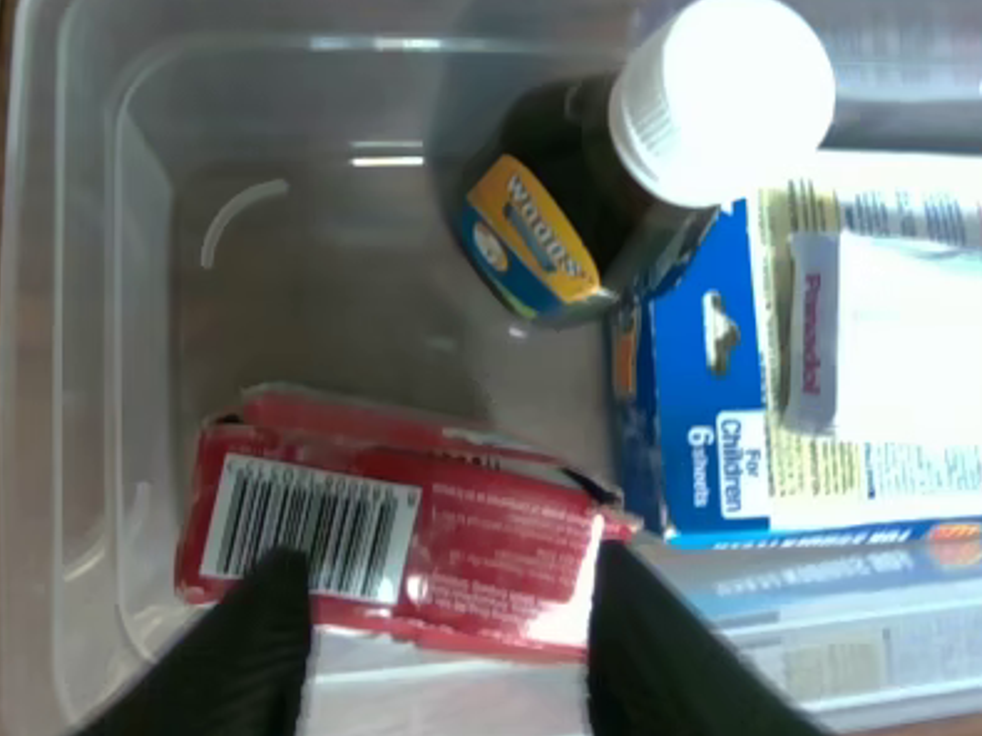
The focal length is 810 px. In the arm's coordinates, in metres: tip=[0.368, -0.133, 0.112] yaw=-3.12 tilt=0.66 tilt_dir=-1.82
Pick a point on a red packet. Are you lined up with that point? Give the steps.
Red packet: at (448, 528)
Where the gripper would land if lowered straight down: (381, 549)
Error right in the picture: about 0.011 m
Error up in the picture: about 0.003 m
Picture right, in the arm's axes = (cos(yaw), sin(yaw)) = (cos(-3.12), sin(-3.12)) = (-1.000, -0.022)
Picture up, in the arm's axes = (-sin(yaw), cos(yaw)) = (0.022, -1.000)
Move = error right * picture right + error up * picture up = 0.011 * (-1.000, -0.022) + 0.003 * (0.022, -1.000) = (-0.011, -0.003) m
New position = tip + move = (0.368, -0.133) + (-0.011, -0.003) = (0.357, -0.136) m
Distance to move = sqrt((-0.011)^2 + (-0.003)^2) = 0.011 m
Lined up (within 0.02 m)? 0.011 < 0.02, so yes
